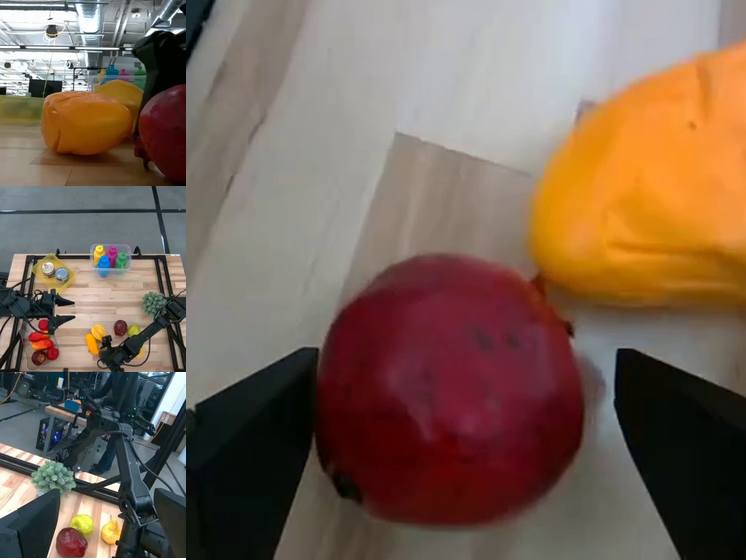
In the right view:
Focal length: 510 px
gripper has to go right for the lumpy orange fruit at pixel [731, 172]? Format: JSON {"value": true}
